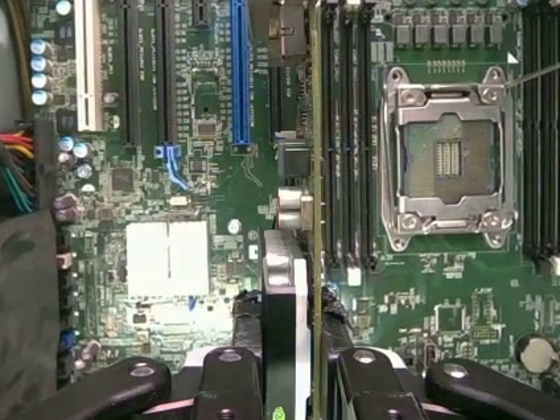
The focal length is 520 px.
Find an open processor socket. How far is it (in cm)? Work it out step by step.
Pixel: (443, 159)
Edges: (444, 85), (448, 233)
Size in the image = sqrt((448 - 444)^2 + (233 - 85)^2) = 148 px
Actual size: about 8.3 cm
Distance = focal length * actual size / size in the image = 520 * 8.3 / 148 = 29.2 cm
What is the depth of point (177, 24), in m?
0.287
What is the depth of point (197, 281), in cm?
28.8
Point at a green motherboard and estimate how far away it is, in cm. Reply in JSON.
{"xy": [173, 178], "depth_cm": 27.5}
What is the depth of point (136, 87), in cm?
28.6
